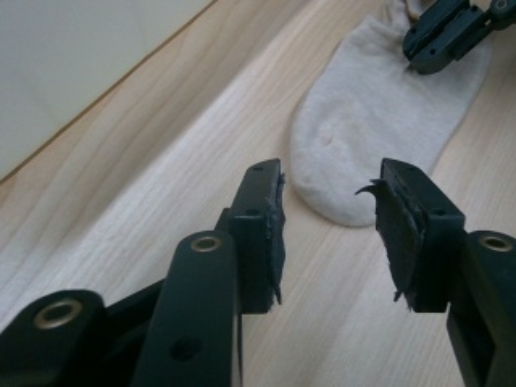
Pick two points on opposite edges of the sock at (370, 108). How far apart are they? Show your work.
Actual span ~ 8.4 cm
Edge pixels: (319, 76), (439, 151)
Span in pixels = sqrt((439 - 319)**2 + (151 - 76)**2) = 142 px
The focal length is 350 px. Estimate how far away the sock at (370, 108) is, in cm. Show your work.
Depth = focal length * actual span / span in pixels = 350 * 8.4 / 142 = 20.7 cm
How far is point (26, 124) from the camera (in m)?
0.143
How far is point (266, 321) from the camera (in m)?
0.153
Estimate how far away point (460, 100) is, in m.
0.222
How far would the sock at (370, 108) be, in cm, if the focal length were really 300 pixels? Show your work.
Depth = focal length * actual span / span in pixels = 300 * 8.4 / 142 = 17.7 cm
